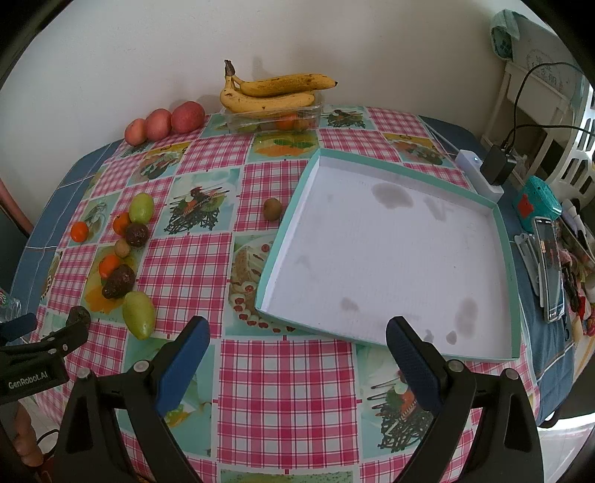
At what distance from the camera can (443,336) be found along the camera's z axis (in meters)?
0.19

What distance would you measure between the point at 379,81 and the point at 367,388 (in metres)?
0.57

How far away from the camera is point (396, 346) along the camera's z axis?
0.09 metres

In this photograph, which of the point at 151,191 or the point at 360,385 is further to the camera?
the point at 151,191

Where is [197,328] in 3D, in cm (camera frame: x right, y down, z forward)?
(-4.5, 3.3, 9.2)

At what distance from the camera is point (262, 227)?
263 mm

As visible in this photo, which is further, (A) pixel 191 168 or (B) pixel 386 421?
(A) pixel 191 168

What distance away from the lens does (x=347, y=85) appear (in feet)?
1.33

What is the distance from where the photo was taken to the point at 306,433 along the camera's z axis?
0.15 meters

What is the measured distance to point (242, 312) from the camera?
213 millimetres

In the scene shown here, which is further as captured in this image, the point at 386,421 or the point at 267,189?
the point at 267,189

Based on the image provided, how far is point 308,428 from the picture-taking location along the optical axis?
0.15 m

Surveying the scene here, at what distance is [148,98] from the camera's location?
38.9cm

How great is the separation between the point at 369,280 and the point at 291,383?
0.12 metres

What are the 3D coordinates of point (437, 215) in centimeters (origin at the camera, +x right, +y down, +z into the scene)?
(19.0, -5.4, 26.3)

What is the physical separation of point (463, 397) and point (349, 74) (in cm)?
56.3

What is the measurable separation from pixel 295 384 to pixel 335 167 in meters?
0.27

